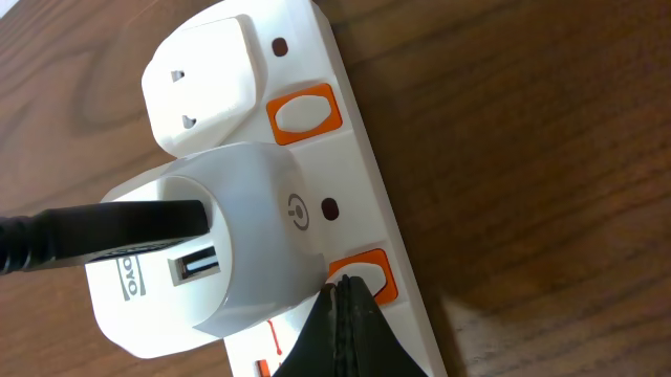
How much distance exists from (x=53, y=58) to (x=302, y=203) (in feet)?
0.667

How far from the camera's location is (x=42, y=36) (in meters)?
0.200

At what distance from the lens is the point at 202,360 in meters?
0.152

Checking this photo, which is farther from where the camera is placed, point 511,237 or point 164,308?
point 511,237

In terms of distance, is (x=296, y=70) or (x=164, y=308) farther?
(x=296, y=70)

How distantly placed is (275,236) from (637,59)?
0.111 metres

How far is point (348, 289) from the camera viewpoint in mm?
88

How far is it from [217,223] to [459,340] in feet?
0.287

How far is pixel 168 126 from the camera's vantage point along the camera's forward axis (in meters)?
0.122

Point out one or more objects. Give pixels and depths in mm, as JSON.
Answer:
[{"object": "white adapter", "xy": [225, 225], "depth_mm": 77}, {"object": "unused outlet", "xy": [204, 68], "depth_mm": 116}, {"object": "white socket", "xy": [404, 304], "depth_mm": 100}, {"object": "orange-rimmed switch", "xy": [369, 270], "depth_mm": 102}]

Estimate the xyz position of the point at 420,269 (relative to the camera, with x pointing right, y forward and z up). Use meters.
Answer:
(0.030, 0.117, -0.028)

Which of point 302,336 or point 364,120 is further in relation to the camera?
point 364,120

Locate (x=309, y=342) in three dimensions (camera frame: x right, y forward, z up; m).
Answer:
(-0.004, 0.067, -0.031)

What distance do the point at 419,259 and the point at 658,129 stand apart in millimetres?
76

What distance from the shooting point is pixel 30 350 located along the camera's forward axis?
0.661 ft

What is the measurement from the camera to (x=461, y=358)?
0.365 ft

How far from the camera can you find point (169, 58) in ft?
0.404

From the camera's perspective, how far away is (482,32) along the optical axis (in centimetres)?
11.0
